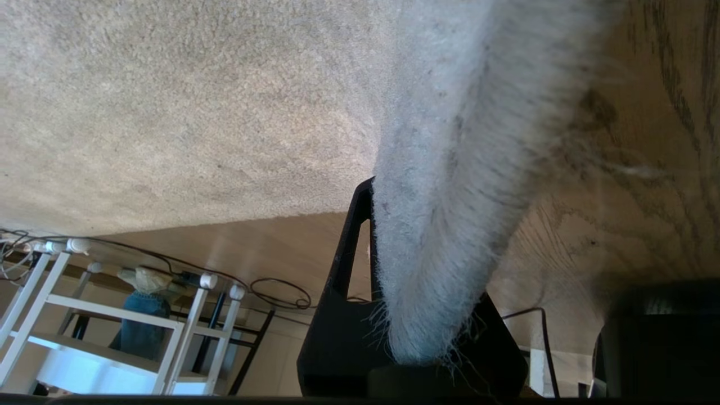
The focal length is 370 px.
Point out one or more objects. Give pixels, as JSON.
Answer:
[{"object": "white rack", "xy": [113, 321]}]

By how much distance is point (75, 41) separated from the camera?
0.684 ft

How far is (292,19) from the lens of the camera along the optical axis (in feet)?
0.55

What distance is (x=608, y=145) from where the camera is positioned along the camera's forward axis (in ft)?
0.72

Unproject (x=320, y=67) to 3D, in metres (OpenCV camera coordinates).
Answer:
(-0.023, -0.074, 0.194)

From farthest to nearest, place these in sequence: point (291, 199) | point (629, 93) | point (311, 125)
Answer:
point (291, 199) → point (311, 125) → point (629, 93)

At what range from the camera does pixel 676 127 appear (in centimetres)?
19.8

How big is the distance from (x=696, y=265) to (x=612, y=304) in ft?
0.51

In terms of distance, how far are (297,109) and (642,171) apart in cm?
22.3

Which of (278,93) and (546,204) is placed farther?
(546,204)

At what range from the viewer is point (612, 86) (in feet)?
0.60

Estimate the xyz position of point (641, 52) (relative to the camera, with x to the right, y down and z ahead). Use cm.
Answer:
(12.3, -6.9, 16.3)

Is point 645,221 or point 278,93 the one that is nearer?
point 278,93

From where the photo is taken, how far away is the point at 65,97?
0.891 feet

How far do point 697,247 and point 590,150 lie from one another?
17.9 cm

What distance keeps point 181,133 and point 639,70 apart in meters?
0.30

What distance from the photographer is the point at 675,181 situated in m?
0.24

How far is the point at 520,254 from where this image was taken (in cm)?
40.2
